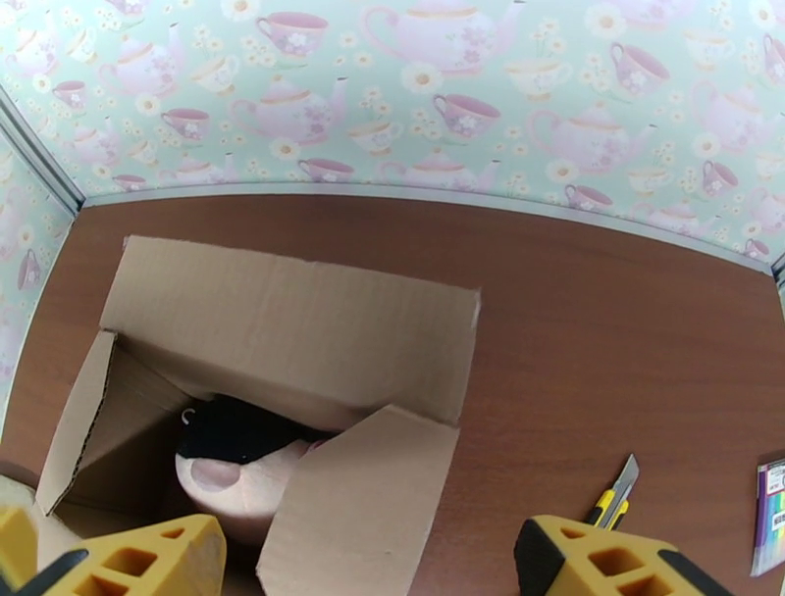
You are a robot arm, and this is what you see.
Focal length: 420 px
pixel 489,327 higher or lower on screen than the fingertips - higher
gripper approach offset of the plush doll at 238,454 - 0.122 m
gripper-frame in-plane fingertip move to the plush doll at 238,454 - left 0.091 m / down 0.098 m
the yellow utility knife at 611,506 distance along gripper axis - 0.131 m
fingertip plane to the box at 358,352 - 0.118 m
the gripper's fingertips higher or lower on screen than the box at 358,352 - lower
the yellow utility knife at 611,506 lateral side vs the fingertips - right
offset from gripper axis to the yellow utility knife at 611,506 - right 0.202 m / down 0.188 m
